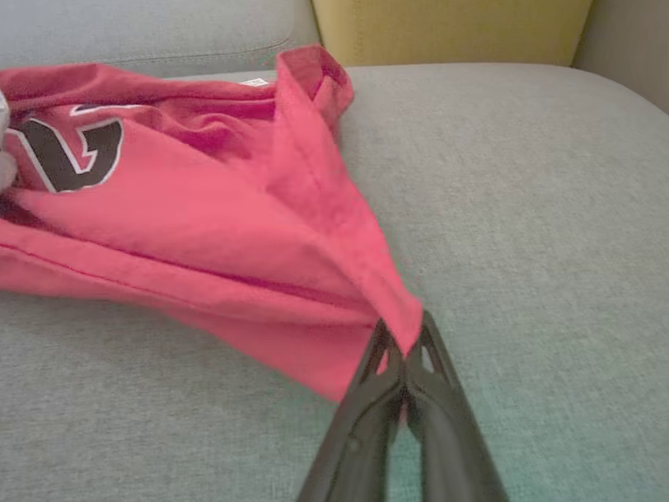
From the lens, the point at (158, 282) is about 14.1 cm away.
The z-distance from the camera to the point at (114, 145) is 20.0 cm.
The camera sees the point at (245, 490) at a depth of 13.7 cm.
